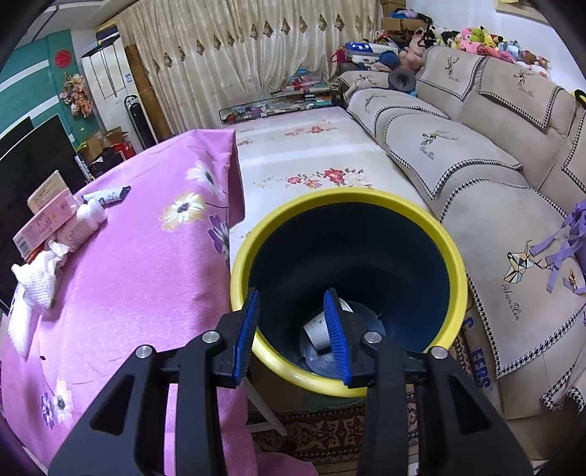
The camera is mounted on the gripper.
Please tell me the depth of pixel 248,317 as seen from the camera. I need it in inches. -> About 3.7 inches
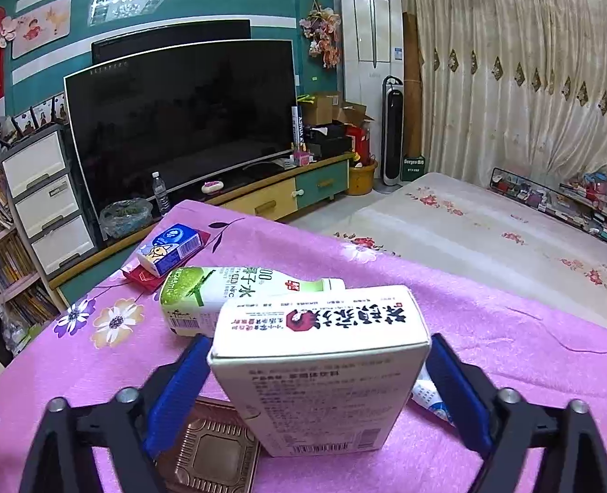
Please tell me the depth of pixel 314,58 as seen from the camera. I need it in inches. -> About 76.1 inches
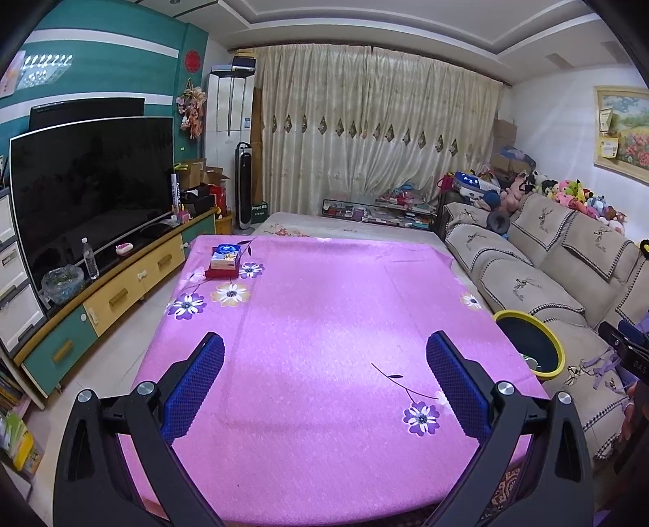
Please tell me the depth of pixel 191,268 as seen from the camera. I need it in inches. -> About 18.8 inches
